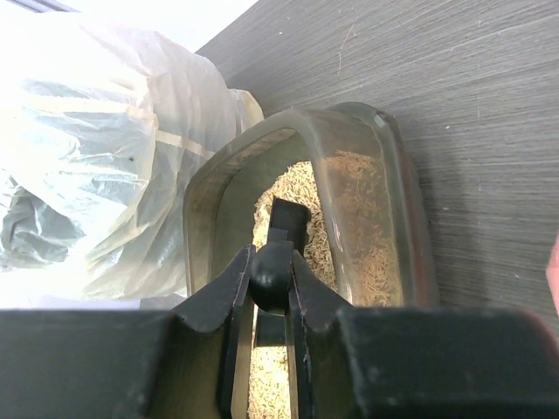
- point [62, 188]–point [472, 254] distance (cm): 29.9
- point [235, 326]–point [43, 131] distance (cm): 22.4
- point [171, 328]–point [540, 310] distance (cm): 23.6
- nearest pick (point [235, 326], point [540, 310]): point [235, 326]
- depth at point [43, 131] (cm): 22.4
